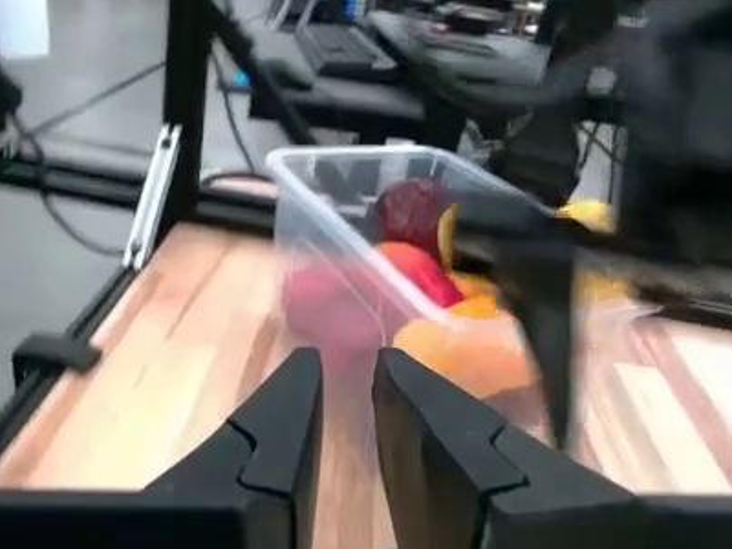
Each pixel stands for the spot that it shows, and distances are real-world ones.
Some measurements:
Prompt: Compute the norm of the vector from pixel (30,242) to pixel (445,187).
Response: about 204.7 centimetres

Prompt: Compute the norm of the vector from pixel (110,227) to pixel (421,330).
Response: about 47.1 centimetres

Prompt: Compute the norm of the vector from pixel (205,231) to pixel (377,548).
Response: about 41.0 centimetres

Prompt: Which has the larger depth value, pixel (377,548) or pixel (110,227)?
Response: pixel (110,227)

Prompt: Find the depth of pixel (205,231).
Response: about 65.2 centimetres

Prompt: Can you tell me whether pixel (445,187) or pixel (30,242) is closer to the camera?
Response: pixel (445,187)

